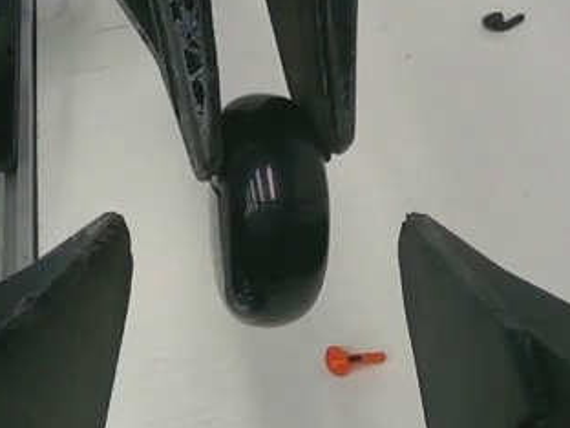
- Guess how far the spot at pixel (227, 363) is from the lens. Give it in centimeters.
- Maybe 40.0 cm.
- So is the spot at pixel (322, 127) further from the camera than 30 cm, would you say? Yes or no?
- No
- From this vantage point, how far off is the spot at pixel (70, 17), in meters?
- 0.549 m or so.
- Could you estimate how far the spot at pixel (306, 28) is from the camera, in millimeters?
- Somewhere near 132 mm.
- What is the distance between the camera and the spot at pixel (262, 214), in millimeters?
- That's 133 mm.
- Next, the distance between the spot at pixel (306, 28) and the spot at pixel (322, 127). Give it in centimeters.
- Roughly 2.1 cm.
